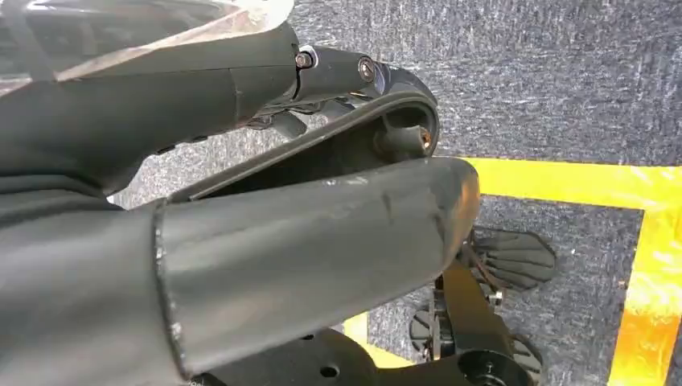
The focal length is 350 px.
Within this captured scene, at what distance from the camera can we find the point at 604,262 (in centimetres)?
53.9

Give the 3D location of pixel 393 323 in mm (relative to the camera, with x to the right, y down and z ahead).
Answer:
(109, 301, 802)

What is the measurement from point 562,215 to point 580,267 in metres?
0.091

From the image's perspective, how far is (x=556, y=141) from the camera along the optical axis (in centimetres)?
54.7

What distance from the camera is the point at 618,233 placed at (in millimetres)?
523

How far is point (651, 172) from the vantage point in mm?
490

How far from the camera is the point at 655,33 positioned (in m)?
0.467

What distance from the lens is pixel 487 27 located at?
0.576 metres

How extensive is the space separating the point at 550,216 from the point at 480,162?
0.145m

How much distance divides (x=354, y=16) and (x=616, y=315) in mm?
714

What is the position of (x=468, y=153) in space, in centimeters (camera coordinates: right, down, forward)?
(22.1, -7.6, 62.7)

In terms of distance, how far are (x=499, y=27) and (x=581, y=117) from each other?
0.196 metres

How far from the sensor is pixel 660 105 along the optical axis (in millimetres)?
475

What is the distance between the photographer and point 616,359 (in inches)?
22.06

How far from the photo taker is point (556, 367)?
2.006ft

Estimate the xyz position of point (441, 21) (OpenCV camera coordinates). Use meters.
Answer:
(0.170, -0.312, 0.615)

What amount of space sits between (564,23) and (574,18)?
0.045 feet
